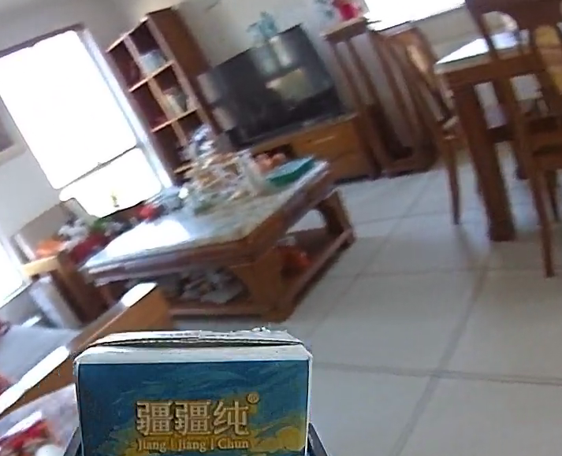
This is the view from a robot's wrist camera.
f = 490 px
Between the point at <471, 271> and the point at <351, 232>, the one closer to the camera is the point at <471, 271>.
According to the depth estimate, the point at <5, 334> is 2.5 meters from the camera.
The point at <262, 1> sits 3.8 meters from the camera.
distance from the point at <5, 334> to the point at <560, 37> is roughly 3.0 meters
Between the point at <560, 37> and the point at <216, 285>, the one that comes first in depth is the point at <560, 37>.
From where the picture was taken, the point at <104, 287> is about 2.9 meters away.
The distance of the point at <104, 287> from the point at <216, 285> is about 0.9 meters.
